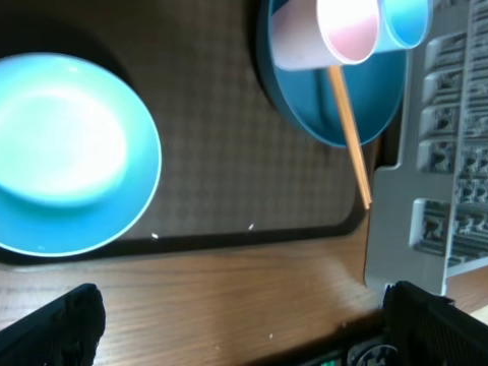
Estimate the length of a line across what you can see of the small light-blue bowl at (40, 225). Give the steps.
Real size ~ 11.6 cm
Edge pixels: (45, 54), (45, 255)
Size in pixels = 255 - 54 = 201 px
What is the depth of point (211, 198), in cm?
30.6
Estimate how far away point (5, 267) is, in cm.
21.9
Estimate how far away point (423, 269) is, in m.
0.388
